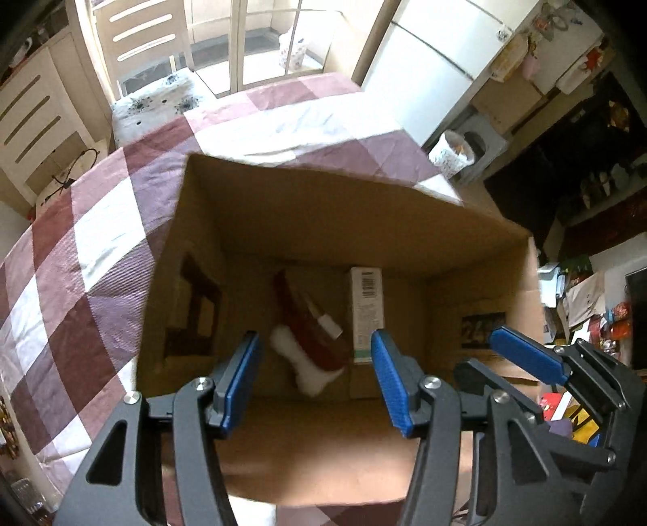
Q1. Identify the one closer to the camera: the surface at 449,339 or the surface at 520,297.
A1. the surface at 520,297

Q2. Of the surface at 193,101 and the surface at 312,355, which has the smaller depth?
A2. the surface at 312,355

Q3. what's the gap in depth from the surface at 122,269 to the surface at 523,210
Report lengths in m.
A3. roughly 0.934 meters

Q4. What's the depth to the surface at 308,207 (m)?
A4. roughly 0.140 meters

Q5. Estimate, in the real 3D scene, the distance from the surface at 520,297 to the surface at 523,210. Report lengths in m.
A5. roughly 1.603 meters

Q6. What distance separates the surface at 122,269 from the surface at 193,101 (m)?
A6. roughly 0.671 meters

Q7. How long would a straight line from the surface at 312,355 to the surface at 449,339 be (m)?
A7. roughly 0.137 meters

